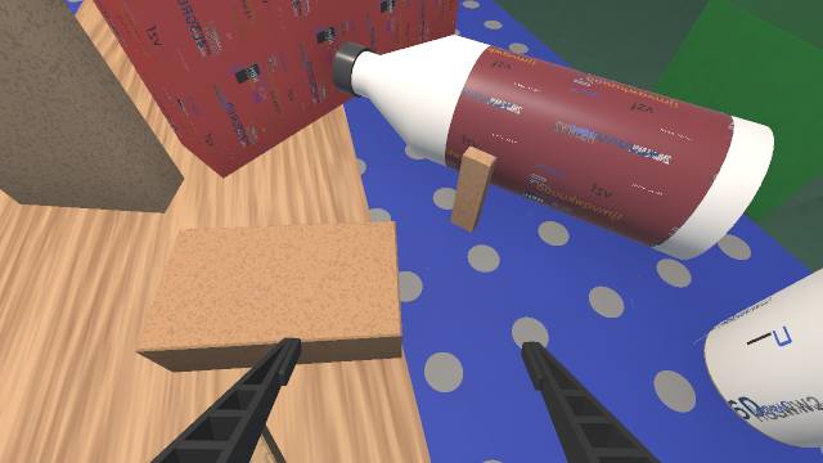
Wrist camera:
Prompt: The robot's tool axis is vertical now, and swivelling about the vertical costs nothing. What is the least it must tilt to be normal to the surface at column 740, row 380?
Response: 90°.

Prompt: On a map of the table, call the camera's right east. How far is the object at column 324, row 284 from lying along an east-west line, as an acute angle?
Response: 4°.

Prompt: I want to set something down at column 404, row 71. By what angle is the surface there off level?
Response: 45°.

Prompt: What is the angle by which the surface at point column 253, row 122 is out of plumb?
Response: 0°.

